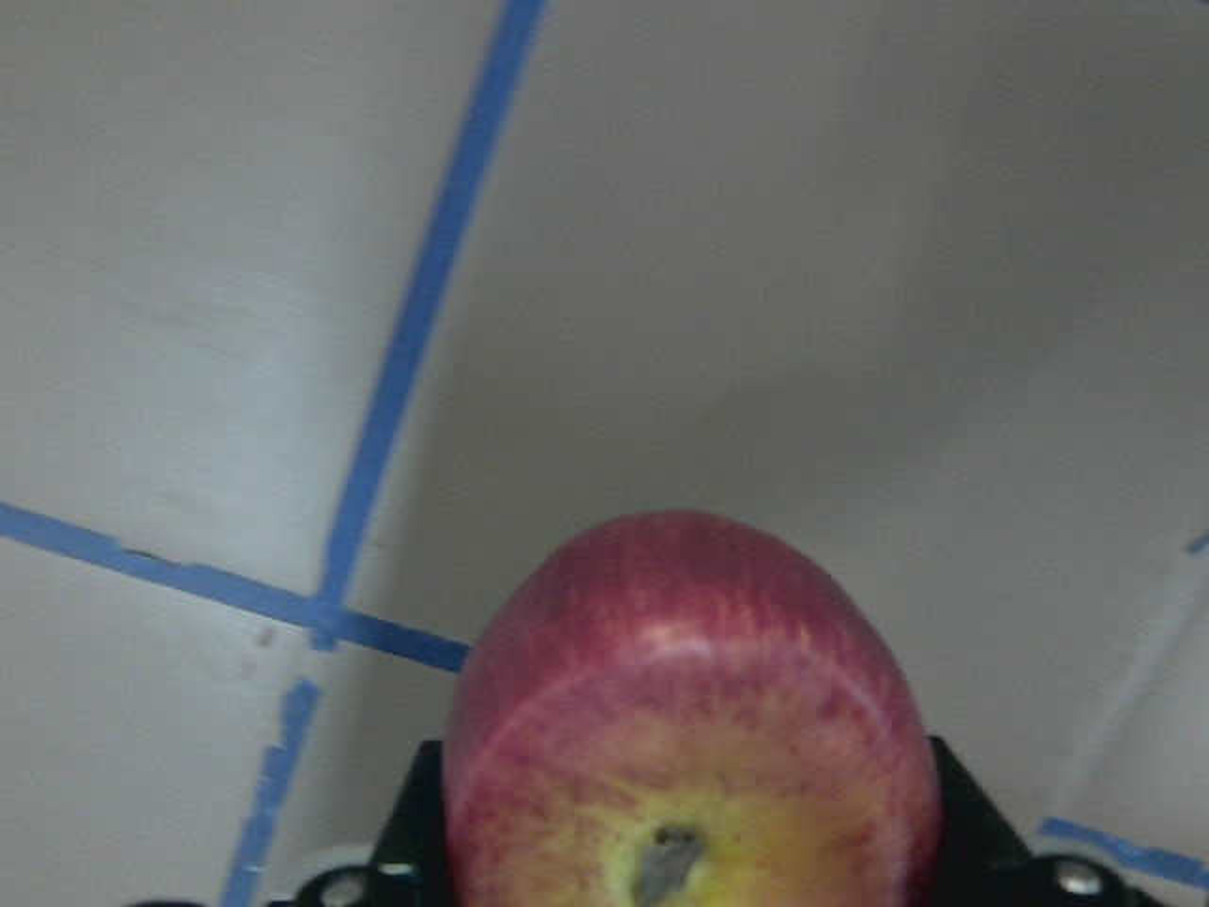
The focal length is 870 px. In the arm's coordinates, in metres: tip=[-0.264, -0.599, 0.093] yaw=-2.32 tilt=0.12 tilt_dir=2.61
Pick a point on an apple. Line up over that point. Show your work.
Apple: at (690, 718)
Spot straight below the gripper: (677, 770)
Error right in the picture: about -0.001 m
Error up in the picture: about 0.023 m
Picture right, in the arm's axes = (cos(yaw), sin(yaw)) = (cos(-2.32), sin(-2.32)) = (-0.681, -0.732)
Picture up, in the arm's axes = (-sin(yaw), cos(yaw)) = (0.732, -0.681)
Move = error right * picture right + error up * picture up = -0.001 * (-0.681, -0.732) + 0.023 * (0.732, -0.681) = (0.018, -0.015) m
Goal = tip + move = (-0.264, -0.599) + (0.018, -0.015) = (-0.246, -0.614) m
Length of the move = sqrt(0.018^2 + (-0.015)^2) = 0.023 m
Lined up to begin with (within 0.02 m)? 0.023 >= 0.02, so no
